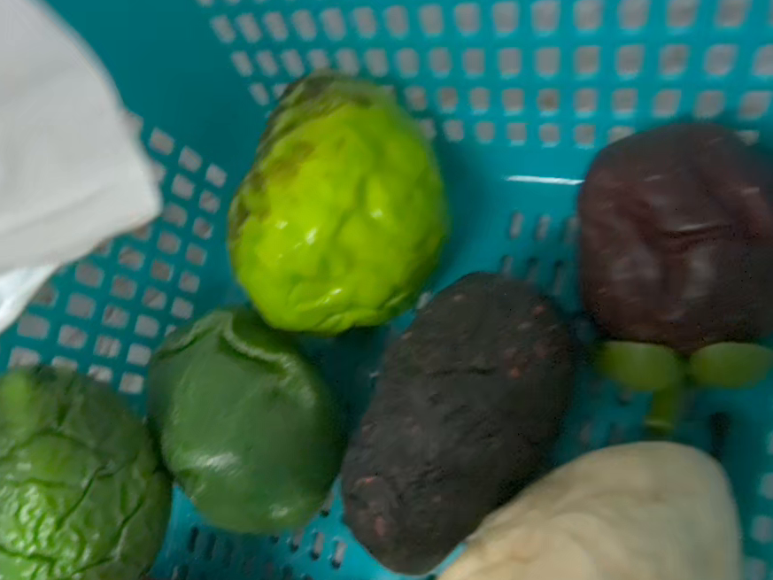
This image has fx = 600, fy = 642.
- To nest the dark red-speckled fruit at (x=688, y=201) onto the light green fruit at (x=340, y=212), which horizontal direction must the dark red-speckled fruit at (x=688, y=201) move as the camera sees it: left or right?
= left
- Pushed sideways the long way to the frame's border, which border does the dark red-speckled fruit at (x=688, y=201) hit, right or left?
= left
